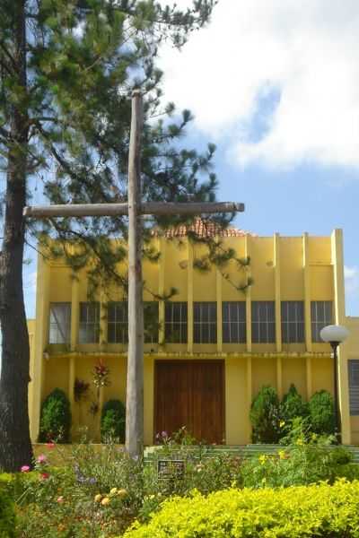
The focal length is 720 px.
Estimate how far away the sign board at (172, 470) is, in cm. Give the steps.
Edges: (157, 469), (184, 469)
True size: about 28.0 cm
Apparent size = 184 - 157 = 27 px
Distance = focal length * true size / apparent size = 720 * 28.0 / 27 = 746.7 cm
